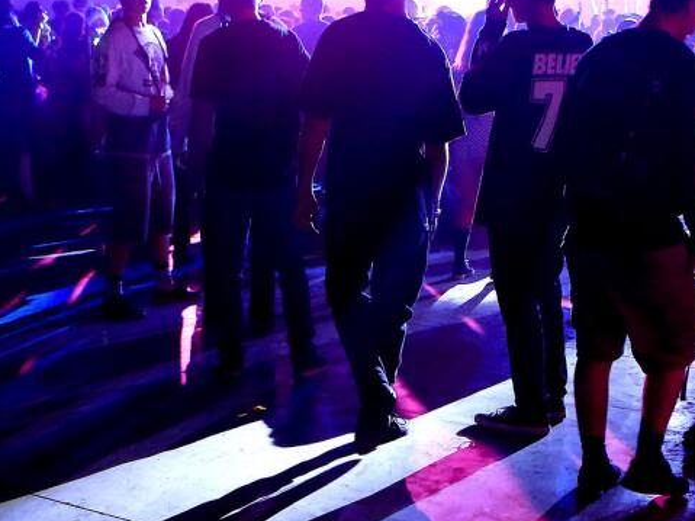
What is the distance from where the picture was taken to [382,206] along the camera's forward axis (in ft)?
16.4

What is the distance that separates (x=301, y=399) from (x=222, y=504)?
137cm

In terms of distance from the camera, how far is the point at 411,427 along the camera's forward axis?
5341mm

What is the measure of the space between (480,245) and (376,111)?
5565mm

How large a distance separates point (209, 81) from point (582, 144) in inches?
88.7

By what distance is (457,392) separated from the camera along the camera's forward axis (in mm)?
5882

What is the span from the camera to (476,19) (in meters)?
9.69

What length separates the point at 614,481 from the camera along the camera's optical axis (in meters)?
4.52

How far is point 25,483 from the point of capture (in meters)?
4.60

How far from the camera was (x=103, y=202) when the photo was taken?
12478 mm

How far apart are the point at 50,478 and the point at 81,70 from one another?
821 cm

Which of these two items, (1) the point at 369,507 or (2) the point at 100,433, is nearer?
(1) the point at 369,507

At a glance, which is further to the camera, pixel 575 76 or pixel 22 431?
pixel 22 431

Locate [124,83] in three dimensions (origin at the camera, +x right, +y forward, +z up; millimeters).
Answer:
(-1409, 7148, 1111)

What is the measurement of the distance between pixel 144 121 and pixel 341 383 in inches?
93.9

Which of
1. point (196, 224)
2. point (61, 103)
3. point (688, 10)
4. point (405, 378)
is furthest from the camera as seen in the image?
point (61, 103)

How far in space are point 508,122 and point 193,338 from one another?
2.73m

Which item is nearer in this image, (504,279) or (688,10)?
(688,10)

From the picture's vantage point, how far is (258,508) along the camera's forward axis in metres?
4.34

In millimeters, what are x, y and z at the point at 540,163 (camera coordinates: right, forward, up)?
(826, 4867, 413)

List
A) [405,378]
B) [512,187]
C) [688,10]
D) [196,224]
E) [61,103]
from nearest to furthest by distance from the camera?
[688,10] < [512,187] < [405,378] < [196,224] < [61,103]

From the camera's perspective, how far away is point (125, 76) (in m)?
7.15

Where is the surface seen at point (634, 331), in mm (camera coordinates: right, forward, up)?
(1068, 4197, -266)
